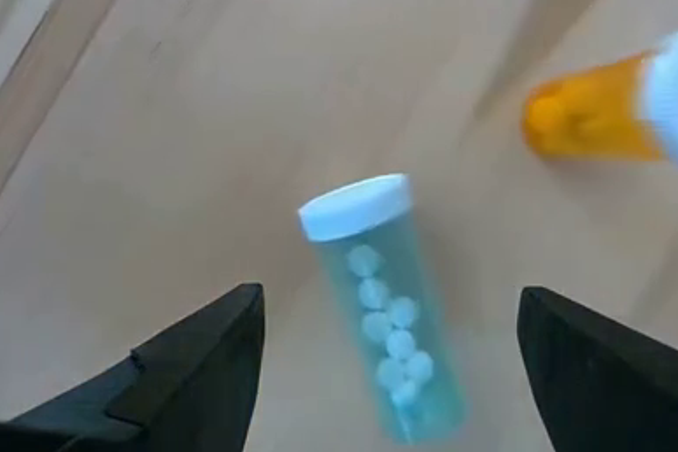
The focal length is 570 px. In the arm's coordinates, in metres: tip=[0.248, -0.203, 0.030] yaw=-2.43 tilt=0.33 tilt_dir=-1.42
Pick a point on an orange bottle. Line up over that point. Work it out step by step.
Orange bottle: at (663, 95)
Where the gripper would land: (367, 281)
Gap right in the image ≈ 0.041 m
Gap up in the image ≈ 0.040 m
Image right, in the arm's axes = (cos(yaw), sin(yaw)) = (cos(-2.43), sin(-2.43)) = (-0.757, -0.653)
Image up, in the arm's axes = (-sin(yaw), cos(yaw)) = (0.653, -0.757)
Move = gap right × image right + gap up × image up = 0.041 × (-0.757, -0.653) + 0.040 × (0.653, -0.757) = (-0.005, -0.057) m
Target = tip + move = (0.248, -0.203) + (-0.005, -0.057) = (0.243, -0.260) m
Length of the move = √((-0.005)² + (-0.057)²) = 0.057 m
Lined up to begin with (within 0.02 m)? 0.057 ≥ 0.02, so no
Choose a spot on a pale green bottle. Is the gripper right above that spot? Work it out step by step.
Pale green bottle: at (389, 316)
Where the gripper would land: (367, 281)
Gap right in the image ≈ 0.006 m
Gap up in the image ≈ -0.009 m
Image right, in the arm's axes = (cos(yaw), sin(yaw)) = (cos(-2.43), sin(-2.43)) = (-0.757, -0.653)
Image up, in the arm's axes = (-sin(yaw), cos(yaw)) = (0.653, -0.757)
Move = gap right × image right + gap up × image up = 0.006 × (-0.757, -0.653) + (-0.009) × (0.653, -0.757) = (-0.010, 0.003) m
Target = tip + move = (0.248, -0.203) + (-0.010, 0.003) = (0.238, -0.200) m
Length of the move = √((-0.010)² + 0.003²) = 0.010 m
Lined up (within 0.02 m)? 0.010 < 0.02, so yes
